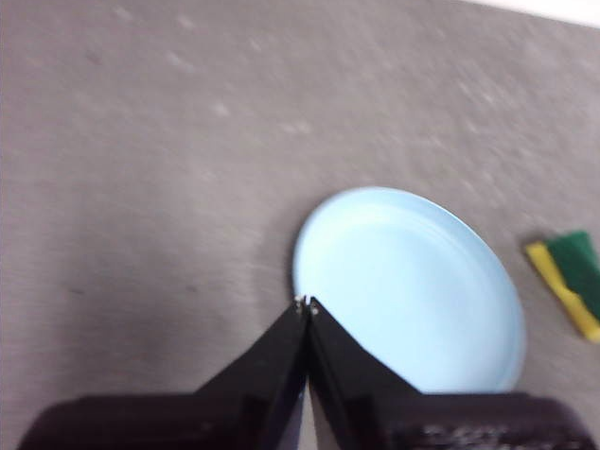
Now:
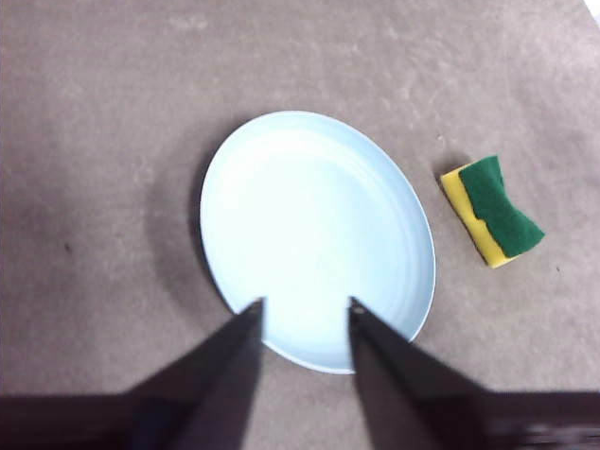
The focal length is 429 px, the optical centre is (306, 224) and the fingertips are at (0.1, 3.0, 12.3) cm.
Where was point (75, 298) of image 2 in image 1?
[193, 329]
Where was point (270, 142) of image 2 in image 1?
[357, 214]
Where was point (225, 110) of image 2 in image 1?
[322, 189]
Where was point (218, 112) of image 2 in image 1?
[315, 191]
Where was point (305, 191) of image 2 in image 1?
[388, 256]
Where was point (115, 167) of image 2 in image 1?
[232, 231]
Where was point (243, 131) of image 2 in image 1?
[333, 204]
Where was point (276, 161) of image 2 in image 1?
[362, 229]
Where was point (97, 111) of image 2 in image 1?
[222, 190]
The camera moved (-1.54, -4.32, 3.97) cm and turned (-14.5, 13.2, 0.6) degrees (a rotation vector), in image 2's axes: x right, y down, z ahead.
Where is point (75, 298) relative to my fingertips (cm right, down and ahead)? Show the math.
Same point in image 1: (193, 329)
Lens distortion: small
Corrected for the turn = (193, 329) rotated by (14.5, -13.2, -0.6) degrees = (84, 224)
Shift in y = 224 - 298 = -74 px
Pixels from centre = 224 - 224 = 0 px
Depth = (focal length * move down - pixels from centre * move ahead) / shift = (429 * (-4.32) - 0 * 3.97) / (-74) = (-1853.28 - 0) / (-74) = -1853.28 / (-74) = 25.0 cm
Right of the camera = (x - centre x) * depth / focal length = (75 - 306) * 25.0 / 429 = -13.5 cm
Down from the camera = (y - centre y) * depth / focal length = (298 - 224) * 25.0 / 429 = 4.3 cm
From the fingertips = (right, down, depth) - fingertips = (-13.5, 4.3, 25.0) - (0.1, 3.0, 12.3) = (-13.6, 1.3, 12.7) cm
Is that point where the fingertips would close? no
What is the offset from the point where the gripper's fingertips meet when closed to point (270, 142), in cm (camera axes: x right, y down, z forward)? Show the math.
Same point in image 1: (357, 214)
Lens distortion: small
Corrected for the turn = (357, 214) rotated by (14.5, -13.2, -0.6) degrees = (257, 102)
Shift in y = 102 - 142 = -40 px
Pixels from centre = 102 - 224 = -122 px
Depth = (focal length * move down - pixels from centre * move ahead) / shift = (429 * (-4.32) - (-122) * 3.97) / (-40) = (-1853.28 - (-484.34)) / (-40) = -1368.94 / (-40) = 34.2 cm
Right of the camera = (x - centre x) * depth / focal length = (270 - 306) * 34.2 / 429 = -2.9 cm
Down from the camera = (y - centre y) * depth / focal length = (142 - 224) * 34.2 / 429 = -6.5 cm
From the fingertips = (right, down, depth) - fingertips = (-2.9, -6.5, 34.2) - (0.1, 3.0, 12.3) = (-3.0, -9.5, 21.9) cm
Is that point where the fingertips would close? no
